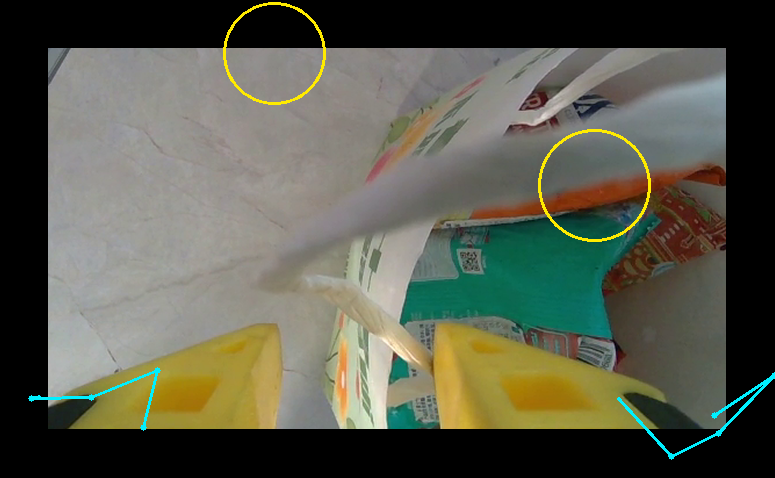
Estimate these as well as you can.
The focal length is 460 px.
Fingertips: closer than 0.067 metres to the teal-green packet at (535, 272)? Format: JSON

{"value": false}

